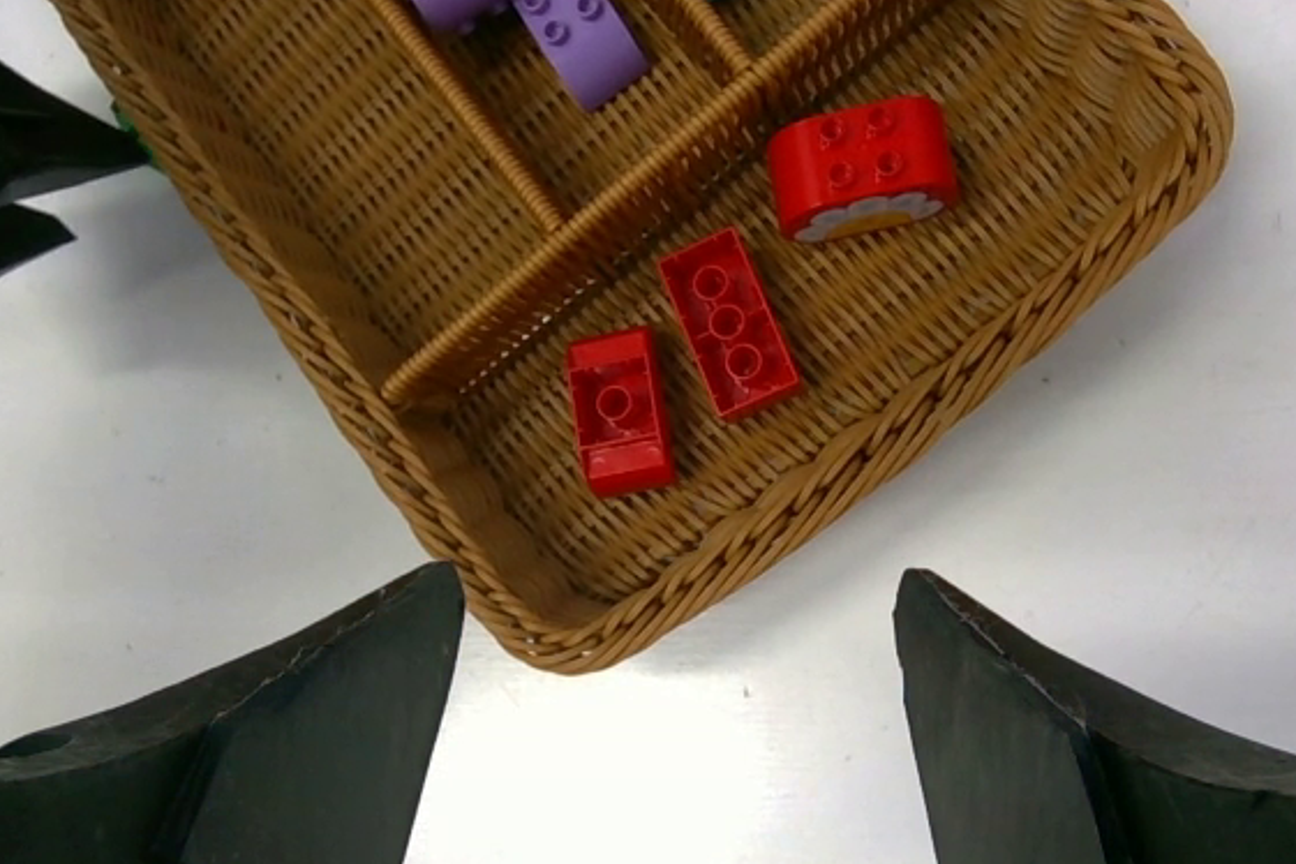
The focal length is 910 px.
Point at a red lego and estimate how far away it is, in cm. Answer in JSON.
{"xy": [865, 169], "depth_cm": 30.4}
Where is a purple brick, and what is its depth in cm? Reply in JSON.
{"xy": [562, 3], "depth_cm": 34.8}
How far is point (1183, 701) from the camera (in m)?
0.321
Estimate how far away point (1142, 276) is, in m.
0.330
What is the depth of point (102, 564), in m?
0.413
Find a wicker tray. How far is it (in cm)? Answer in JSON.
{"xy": [428, 218], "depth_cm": 37.8}
